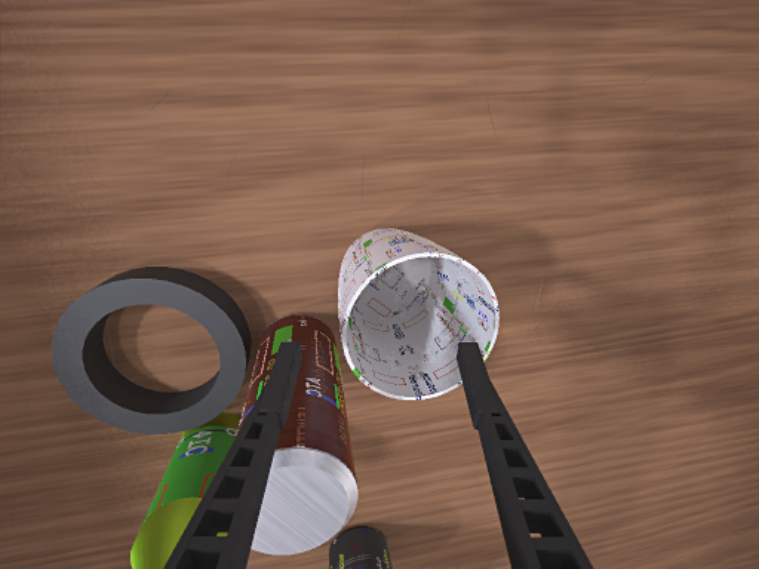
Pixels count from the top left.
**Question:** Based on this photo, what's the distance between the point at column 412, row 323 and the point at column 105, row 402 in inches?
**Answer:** 8 in.

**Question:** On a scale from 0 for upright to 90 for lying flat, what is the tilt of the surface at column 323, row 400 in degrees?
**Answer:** 0°.

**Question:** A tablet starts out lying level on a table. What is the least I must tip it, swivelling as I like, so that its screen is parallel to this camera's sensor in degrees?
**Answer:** 22°.

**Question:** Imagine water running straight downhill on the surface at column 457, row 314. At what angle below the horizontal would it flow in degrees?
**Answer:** 87°.

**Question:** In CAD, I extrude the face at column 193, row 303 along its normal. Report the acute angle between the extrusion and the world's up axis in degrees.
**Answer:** 0°.

